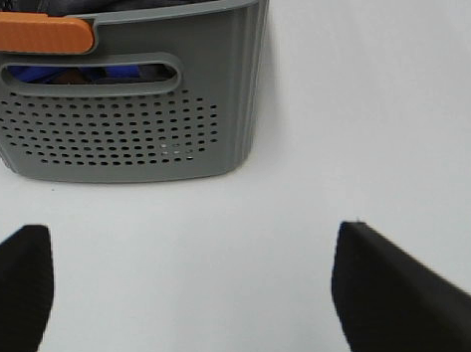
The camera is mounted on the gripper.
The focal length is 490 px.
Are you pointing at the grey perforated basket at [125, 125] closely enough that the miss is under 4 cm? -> no
